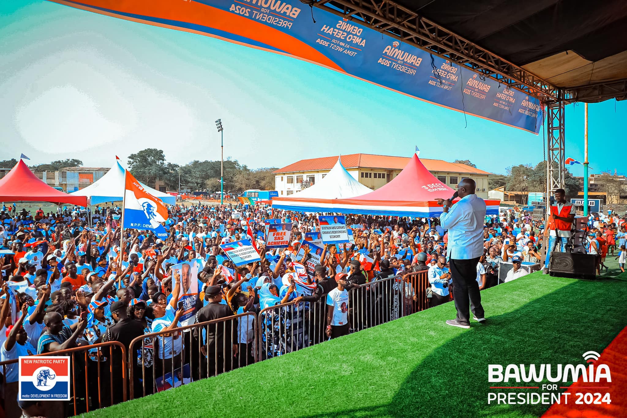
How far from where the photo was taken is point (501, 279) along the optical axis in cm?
850

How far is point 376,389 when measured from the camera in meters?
2.88

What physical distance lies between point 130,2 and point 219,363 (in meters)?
4.25

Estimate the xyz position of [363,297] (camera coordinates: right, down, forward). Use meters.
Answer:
(0.85, 1.50, 5.90)

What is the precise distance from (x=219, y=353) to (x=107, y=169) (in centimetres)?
6941

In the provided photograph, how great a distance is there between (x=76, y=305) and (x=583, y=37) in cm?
898

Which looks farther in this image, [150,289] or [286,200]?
[286,200]

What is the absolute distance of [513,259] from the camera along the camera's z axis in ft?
27.3

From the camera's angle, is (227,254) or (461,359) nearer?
(461,359)

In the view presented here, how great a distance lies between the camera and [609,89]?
338 inches

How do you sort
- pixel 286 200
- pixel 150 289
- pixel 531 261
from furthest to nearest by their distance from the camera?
pixel 286 200 > pixel 531 261 > pixel 150 289

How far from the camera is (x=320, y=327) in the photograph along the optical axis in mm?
5316

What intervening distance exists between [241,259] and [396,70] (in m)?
4.19

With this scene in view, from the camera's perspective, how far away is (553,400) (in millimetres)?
2656

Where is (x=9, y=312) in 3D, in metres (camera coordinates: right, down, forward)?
(-3.37, 1.15, 3.89)

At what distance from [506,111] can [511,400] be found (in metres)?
7.87

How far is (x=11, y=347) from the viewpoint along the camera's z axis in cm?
354

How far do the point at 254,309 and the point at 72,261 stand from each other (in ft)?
16.9

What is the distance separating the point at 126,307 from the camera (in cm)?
423

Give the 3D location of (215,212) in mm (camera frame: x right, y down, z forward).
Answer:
(-8138, 293, 29188)

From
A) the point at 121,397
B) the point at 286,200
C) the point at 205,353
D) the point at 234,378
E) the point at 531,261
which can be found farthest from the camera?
the point at 286,200

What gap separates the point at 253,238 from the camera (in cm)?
1227

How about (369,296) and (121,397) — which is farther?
(369,296)
